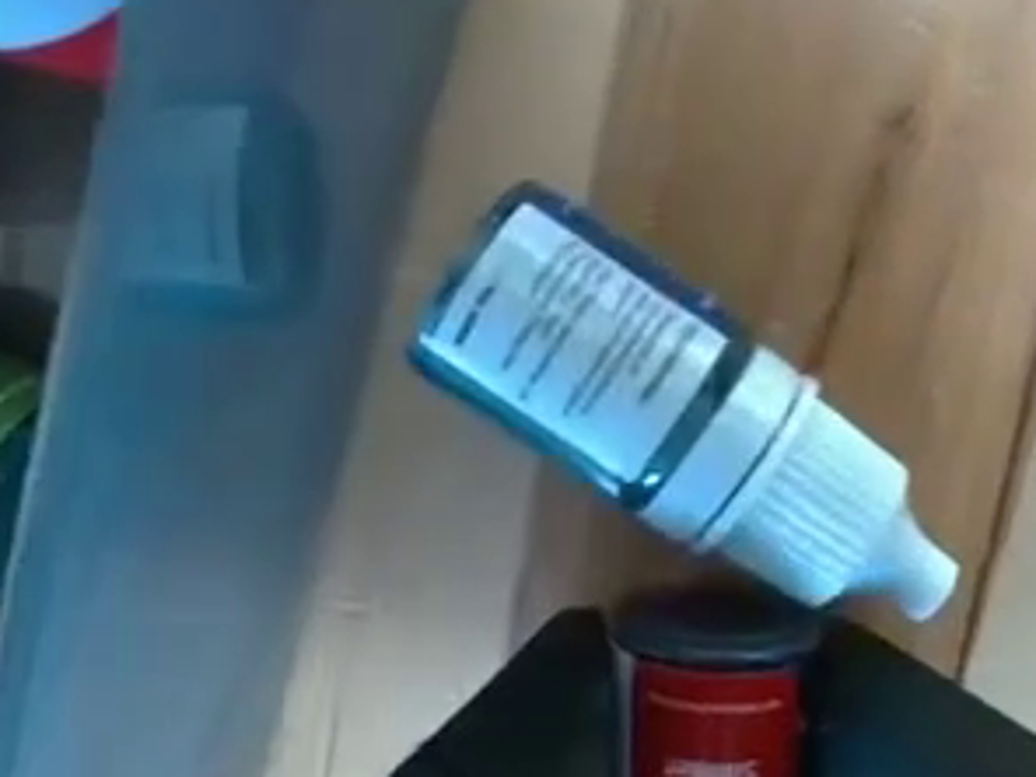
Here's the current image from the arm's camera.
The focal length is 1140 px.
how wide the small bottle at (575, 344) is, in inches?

Approximately 0.6 inches.

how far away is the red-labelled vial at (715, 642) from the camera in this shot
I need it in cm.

I'd estimate 8.7 centimeters.

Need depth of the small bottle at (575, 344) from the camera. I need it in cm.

7.7 centimeters, roughly.

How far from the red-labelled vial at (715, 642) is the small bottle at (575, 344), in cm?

2.6 centimeters

